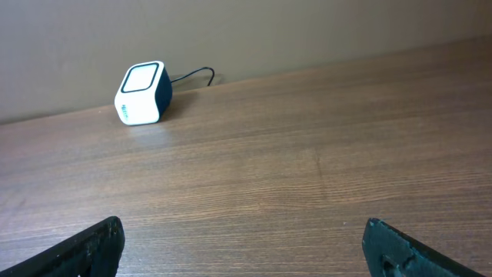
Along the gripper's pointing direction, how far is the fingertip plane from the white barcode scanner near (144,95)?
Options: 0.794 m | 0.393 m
0.393 m
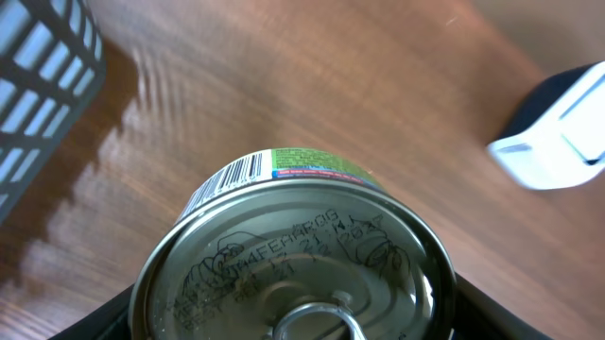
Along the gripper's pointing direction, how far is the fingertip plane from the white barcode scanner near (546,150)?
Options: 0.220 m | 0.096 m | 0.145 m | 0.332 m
0.220 m
